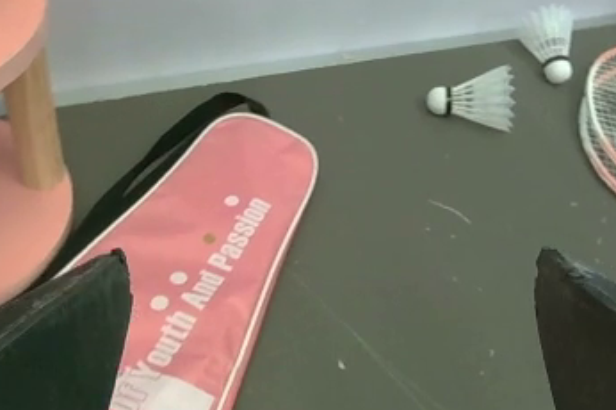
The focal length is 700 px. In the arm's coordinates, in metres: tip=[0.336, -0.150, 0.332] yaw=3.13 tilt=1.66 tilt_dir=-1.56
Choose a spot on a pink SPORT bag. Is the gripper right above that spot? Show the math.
Pink SPORT bag: pixel (202, 229)
Where the gripper would land: below the image
Gap right in the image ≈ -0.055 m
Gap up in the image ≈ 0.246 m
Image right, in the arm's axes = (cos(yaw), sin(yaw)) = (cos(3.13), sin(3.13)) = (-1.000, 0.012)
Image up, in the arm's axes = (-sin(yaw), cos(yaw)) = (-0.012, -1.000)
Move = gap right * image right + gap up * image up = -0.055 * (-1.000, 0.012) + 0.246 * (-0.012, -1.000) = (0.052, -0.247) m
Target = tip + move = (0.336, -0.150) + (0.052, -0.247) = (0.388, -0.397) m
Distance to move = sqrt(0.052^2 + (-0.247)^2) = 0.252 m
Lined up (within 0.02 m)? 0.252 >= 0.02, so no
